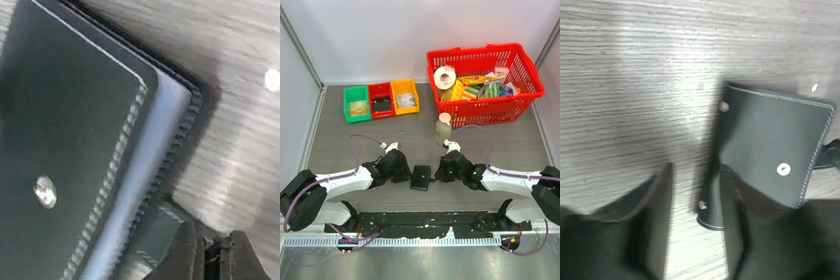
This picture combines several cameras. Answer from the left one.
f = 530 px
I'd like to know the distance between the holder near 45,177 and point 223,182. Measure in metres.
approximately 0.055 metres
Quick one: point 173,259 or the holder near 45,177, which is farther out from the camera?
the holder near 45,177
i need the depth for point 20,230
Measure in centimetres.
approximately 18.1 centimetres
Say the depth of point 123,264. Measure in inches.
approximately 7.1 inches
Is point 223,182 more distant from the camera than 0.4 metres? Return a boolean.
false
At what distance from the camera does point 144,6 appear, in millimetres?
approximately 175 millimetres
